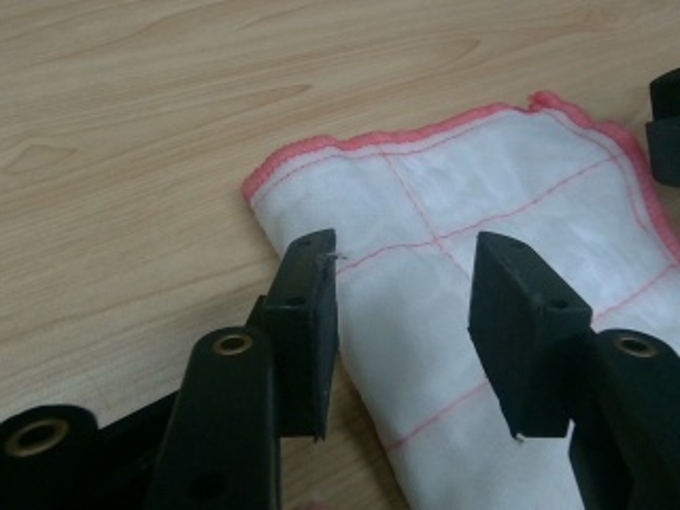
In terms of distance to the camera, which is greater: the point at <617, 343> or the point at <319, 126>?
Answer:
the point at <319, 126>
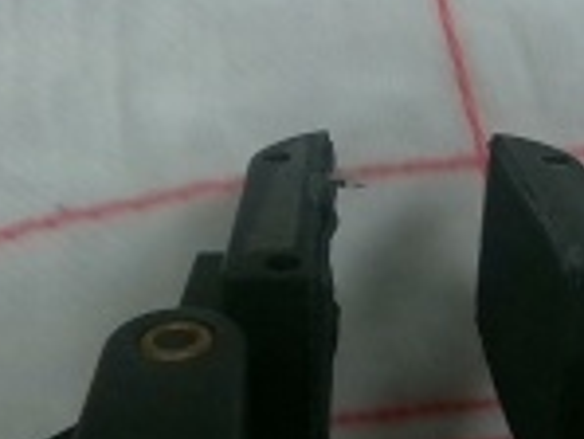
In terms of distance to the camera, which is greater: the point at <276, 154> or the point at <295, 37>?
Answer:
the point at <295, 37>
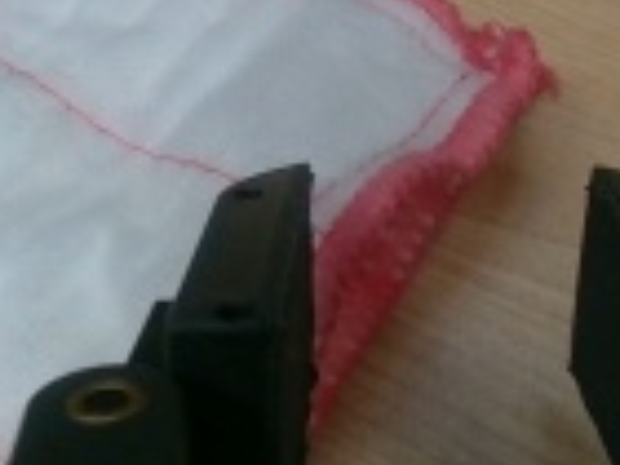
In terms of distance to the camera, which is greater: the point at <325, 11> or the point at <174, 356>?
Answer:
the point at <325, 11>
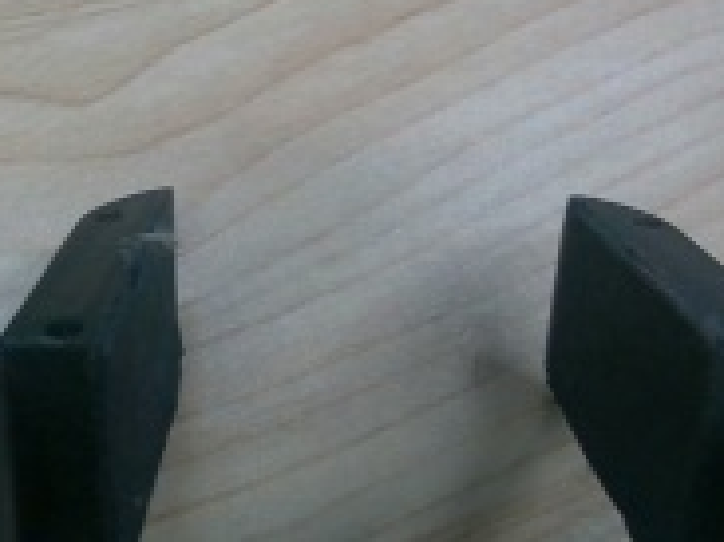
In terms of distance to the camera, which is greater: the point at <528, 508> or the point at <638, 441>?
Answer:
the point at <528, 508>
